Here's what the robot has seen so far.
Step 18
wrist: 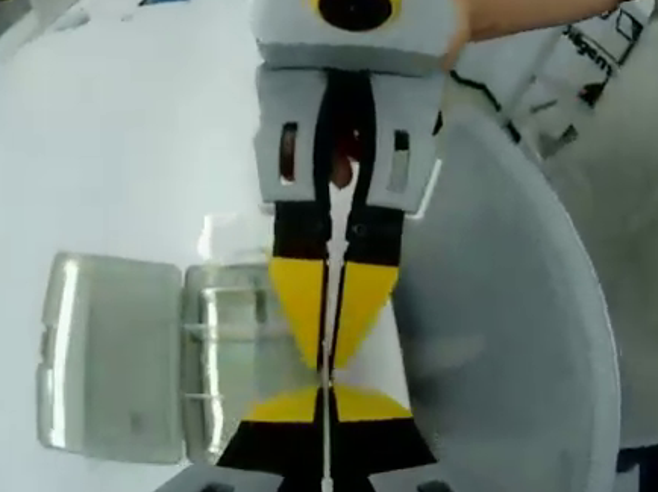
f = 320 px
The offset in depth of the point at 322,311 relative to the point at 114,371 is -2.8 in.
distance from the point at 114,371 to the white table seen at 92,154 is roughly 12.0 in
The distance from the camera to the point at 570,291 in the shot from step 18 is 8.4 in.
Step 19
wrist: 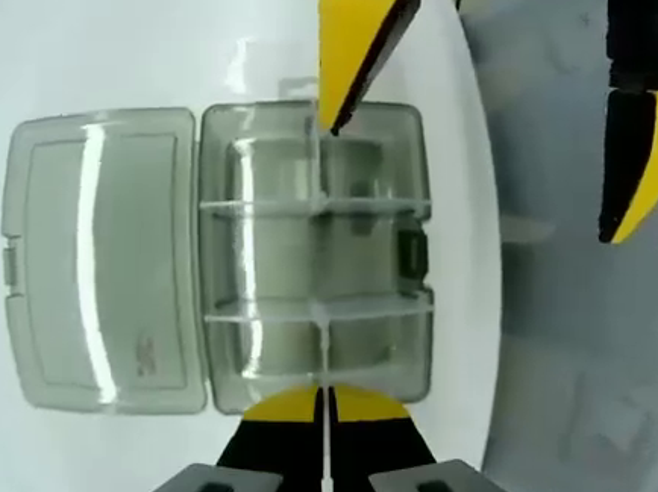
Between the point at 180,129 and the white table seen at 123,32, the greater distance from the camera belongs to the white table seen at 123,32.
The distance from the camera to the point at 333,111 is 3.0 in.
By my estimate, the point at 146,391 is 5.6 in from the camera.
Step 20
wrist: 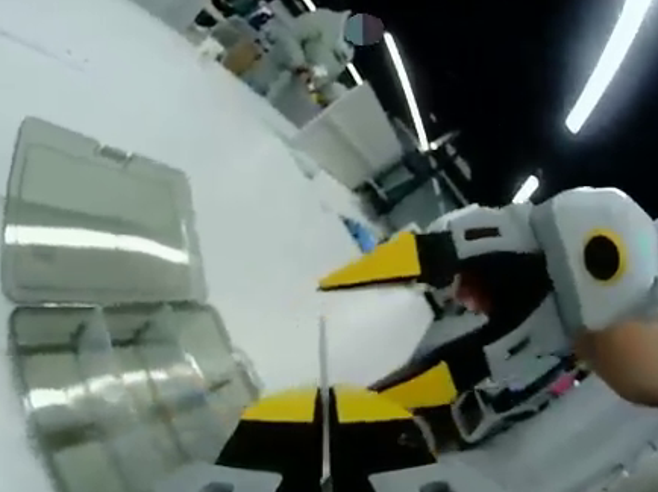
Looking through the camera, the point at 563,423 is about 69.4 in away.
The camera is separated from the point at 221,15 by 85.8 in.
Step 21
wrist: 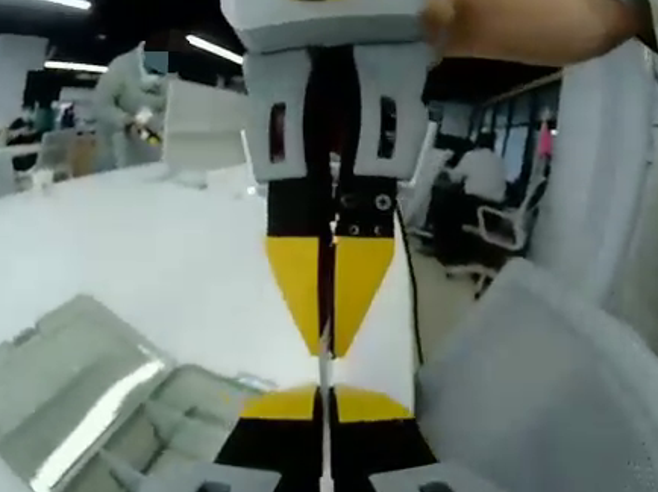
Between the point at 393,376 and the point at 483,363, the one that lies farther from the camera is the point at 393,376.
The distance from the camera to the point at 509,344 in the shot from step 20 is 5.6 in.
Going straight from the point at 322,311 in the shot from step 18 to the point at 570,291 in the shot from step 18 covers 8.9 in.
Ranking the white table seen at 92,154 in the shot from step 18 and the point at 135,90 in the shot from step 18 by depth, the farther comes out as the point at 135,90 in the shot from step 18.
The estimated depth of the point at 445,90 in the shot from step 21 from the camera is 193.7 in.
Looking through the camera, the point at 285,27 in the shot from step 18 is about 3.5 in away.
